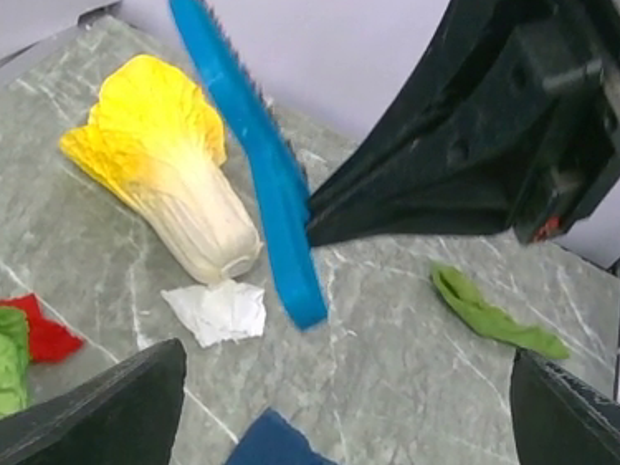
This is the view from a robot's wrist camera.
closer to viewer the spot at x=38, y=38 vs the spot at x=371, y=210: the spot at x=371, y=210
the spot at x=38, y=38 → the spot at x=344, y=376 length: 50.8 centimetres
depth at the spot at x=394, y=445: 54.2 centimetres
